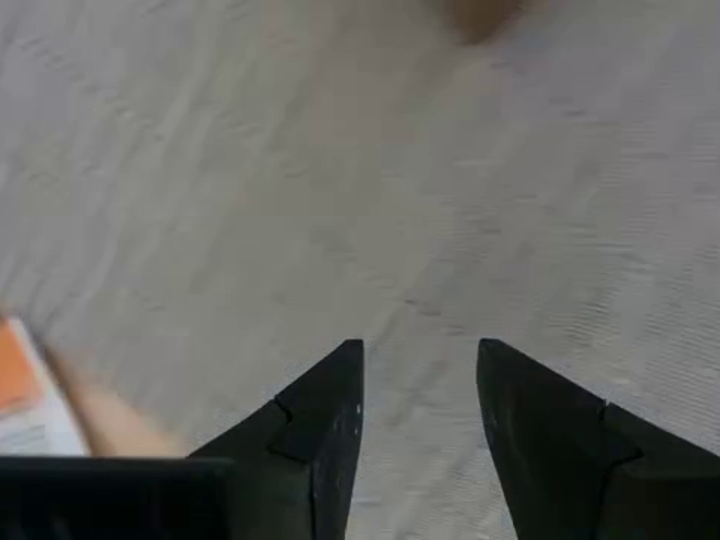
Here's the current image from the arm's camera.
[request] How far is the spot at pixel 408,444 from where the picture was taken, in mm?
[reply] 137 millimetres.
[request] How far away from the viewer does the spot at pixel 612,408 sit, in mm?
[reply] 70 millimetres.
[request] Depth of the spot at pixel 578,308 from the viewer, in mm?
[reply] 122 millimetres.
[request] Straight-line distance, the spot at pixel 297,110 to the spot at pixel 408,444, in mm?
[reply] 96 millimetres.
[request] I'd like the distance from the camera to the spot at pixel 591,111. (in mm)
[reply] 114 millimetres.
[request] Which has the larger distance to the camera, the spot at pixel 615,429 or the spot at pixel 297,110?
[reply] The spot at pixel 297,110.
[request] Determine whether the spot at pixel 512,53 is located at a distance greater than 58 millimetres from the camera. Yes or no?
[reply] Yes.
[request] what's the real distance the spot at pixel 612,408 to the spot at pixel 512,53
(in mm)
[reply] 84 millimetres.
